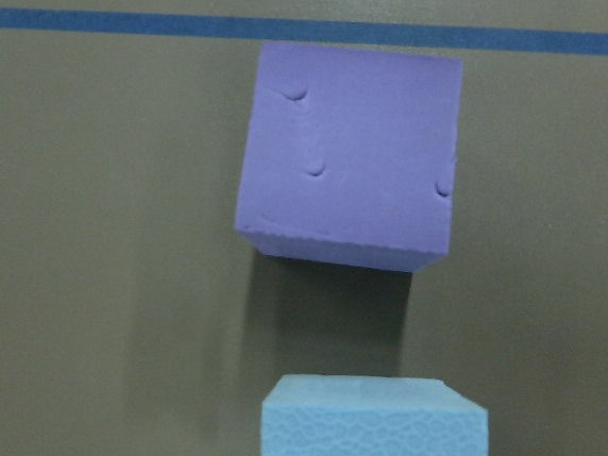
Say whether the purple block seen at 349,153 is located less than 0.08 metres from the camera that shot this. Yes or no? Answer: no
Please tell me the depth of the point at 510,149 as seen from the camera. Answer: Estimated at 20.3 centimetres.
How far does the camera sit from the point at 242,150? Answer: That's 20.9 centimetres.
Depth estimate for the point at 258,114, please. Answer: It's 14.7 centimetres away.
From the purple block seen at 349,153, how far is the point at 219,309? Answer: 9.1 centimetres
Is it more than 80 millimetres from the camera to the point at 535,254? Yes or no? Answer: yes
